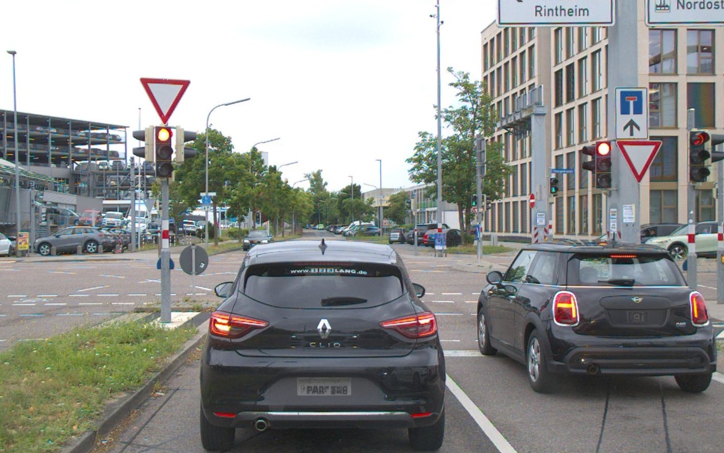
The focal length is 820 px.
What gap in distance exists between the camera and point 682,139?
57615 millimetres

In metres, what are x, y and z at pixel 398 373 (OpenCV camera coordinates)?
(0.24, 0.90, 5.32)

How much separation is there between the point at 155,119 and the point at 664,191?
4926cm

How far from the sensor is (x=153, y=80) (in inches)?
530

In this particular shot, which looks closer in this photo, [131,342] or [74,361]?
[74,361]

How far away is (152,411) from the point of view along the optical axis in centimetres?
696

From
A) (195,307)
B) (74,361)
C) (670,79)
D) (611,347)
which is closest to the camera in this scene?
(611,347)

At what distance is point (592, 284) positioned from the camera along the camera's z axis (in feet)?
25.6

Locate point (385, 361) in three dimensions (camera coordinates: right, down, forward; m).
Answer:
(0.15, 0.84, 5.40)

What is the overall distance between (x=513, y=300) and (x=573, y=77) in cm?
6383

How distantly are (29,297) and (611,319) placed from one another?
15.3 meters

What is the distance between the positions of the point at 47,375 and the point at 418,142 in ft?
166

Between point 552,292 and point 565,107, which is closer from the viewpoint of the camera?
point 552,292

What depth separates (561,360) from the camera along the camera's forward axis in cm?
777

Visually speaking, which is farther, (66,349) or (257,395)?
(66,349)

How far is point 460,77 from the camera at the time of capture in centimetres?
5751

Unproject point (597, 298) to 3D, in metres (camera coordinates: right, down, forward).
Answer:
(2.19, 0.63, 7.73)

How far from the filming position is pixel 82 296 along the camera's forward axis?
63.8 ft

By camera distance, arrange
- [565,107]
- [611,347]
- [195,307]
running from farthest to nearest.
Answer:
[565,107]
[195,307]
[611,347]

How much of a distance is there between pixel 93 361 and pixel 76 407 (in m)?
2.09

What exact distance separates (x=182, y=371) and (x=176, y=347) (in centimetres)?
79

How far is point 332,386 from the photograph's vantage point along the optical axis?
207 inches

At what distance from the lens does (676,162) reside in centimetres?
5767
